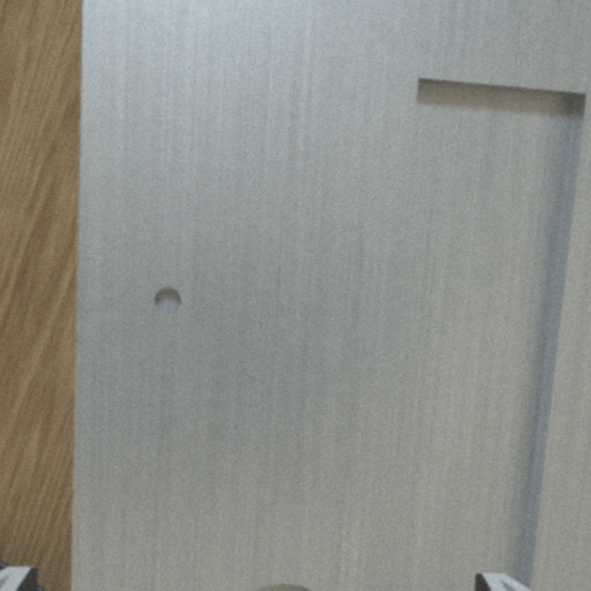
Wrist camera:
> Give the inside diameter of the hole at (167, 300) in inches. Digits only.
0.2
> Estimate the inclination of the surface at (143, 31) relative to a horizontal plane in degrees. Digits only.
0
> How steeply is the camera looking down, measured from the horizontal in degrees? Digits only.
77
